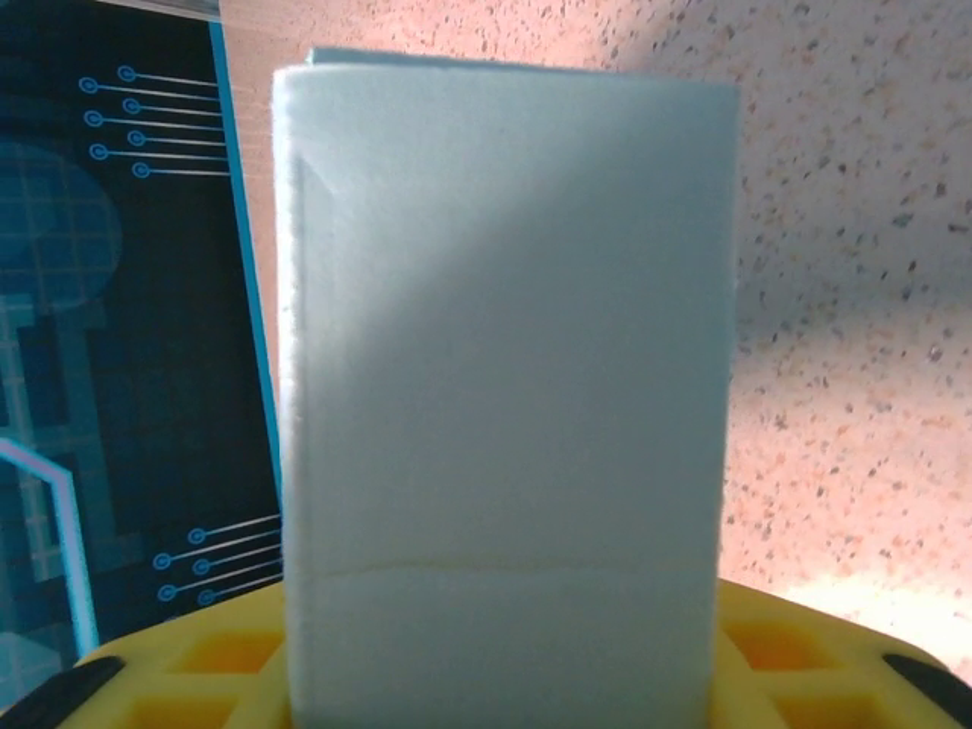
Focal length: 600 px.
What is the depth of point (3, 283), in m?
0.603
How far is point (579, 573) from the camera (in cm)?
5.5
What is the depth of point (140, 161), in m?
0.679
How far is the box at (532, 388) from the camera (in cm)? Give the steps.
True span ≈ 4.0 cm
Endpoints: (283, 388), (728, 388)
Span in pixels = 728 - 283 = 445 px
Distance from the camera = focal length × true span / span in pixels = 600 × 4.0 / 445 = 5.4 cm
